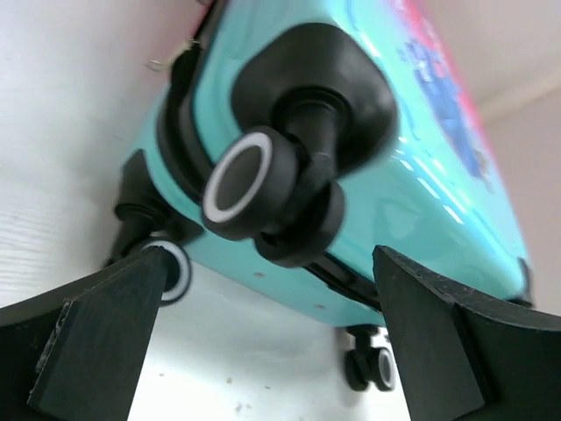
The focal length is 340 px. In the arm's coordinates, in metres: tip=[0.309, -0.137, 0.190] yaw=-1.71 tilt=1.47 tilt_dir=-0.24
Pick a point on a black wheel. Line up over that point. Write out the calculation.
Black wheel: at (355, 377)
Spot straight below the gripper: (107, 319)
Gap right in the image ≈ 0.321 m
Gap up in the image ≈ -0.023 m
Image right, in the arm's axes = (cos(yaw), sin(yaw)) = (cos(-1.71), sin(-1.71)) = (-0.139, -0.990)
Image up, in the arm's axes = (-sin(yaw), cos(yaw)) = (0.990, -0.139)
Move = gap right × image right + gap up × image up = 0.321 × (-0.139, -0.990) + (-0.023) × (0.990, -0.139) = (-0.067, -0.315) m
Goal = tip + move = (0.309, -0.137) + (-0.067, -0.315) = (0.242, -0.452) m
Distance to move = √((-0.067)² + (-0.315)²) = 0.322 m
Lined up already (within 0.02 m)? 0.322 ≥ 0.02, so no
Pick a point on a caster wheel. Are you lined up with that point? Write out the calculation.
Caster wheel: at (180, 275)
Spot straight below the gripper: (107, 319)
Gap right in the image ≈ 0.034 m
Gap up in the image ≈ 0.034 m
Image right, in the arm's axes = (cos(yaw), sin(yaw)) = (cos(-1.71), sin(-1.71)) = (-0.139, -0.990)
Image up, in the arm's axes = (-sin(yaw), cos(yaw)) = (0.990, -0.139)
Move = gap right × image right + gap up × image up = 0.034 × (-0.139, -0.990) + 0.034 × (0.990, -0.139) = (0.029, -0.038) m
Goal = tip + move = (0.309, -0.137) + (0.029, -0.038) = (0.338, -0.175) m
Distance to move = √(0.029² + (-0.038)²) = 0.048 m
Lined up (within 0.02 m)? 0.048 ≥ 0.02, so no
